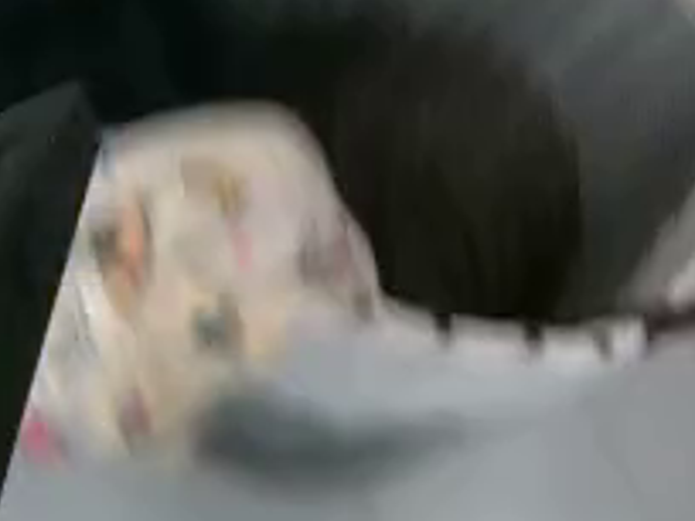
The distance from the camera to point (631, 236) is 70.0 centimetres.
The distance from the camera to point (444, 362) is 42.5 centimetres.
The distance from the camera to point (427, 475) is 87.5 centimetres.
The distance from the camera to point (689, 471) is 94.7 centimetres.
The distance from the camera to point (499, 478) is 89.1 centimetres.
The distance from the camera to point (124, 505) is 80.4 centimetres.
